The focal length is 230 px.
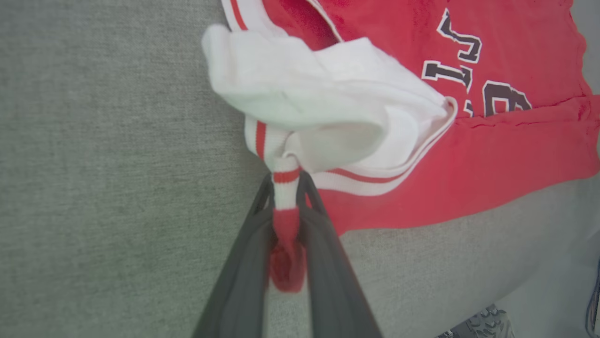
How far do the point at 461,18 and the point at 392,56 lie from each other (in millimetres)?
92

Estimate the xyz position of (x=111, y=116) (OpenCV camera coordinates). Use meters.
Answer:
(-0.089, -0.024, 0.105)

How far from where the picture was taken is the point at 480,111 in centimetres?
18.9

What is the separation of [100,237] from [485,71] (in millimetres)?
294

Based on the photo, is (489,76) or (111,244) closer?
(111,244)

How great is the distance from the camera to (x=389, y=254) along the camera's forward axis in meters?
0.17

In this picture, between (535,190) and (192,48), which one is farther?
(535,190)

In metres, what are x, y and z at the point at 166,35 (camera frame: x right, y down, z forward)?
(-0.068, -0.068, 0.113)

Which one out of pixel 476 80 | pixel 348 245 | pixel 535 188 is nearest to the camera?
pixel 348 245

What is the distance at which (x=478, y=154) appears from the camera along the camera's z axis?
0.604 ft

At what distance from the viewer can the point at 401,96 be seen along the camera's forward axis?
131 mm

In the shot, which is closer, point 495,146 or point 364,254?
point 364,254

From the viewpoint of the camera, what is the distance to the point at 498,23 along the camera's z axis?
20.5cm

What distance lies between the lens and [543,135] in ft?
0.72

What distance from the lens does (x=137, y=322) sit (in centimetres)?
11.1

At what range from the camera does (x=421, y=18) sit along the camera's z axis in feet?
0.54

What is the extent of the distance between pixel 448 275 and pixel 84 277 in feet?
0.80

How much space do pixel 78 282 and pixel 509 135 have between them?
313mm

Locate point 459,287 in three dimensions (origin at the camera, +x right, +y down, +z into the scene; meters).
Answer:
(0.140, 0.104, 0.200)

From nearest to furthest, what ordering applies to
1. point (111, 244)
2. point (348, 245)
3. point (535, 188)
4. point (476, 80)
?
point (111, 244) < point (348, 245) < point (476, 80) < point (535, 188)

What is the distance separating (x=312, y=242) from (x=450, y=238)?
0.17 meters

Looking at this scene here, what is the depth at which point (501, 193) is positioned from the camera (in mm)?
203

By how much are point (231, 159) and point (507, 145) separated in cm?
23.3
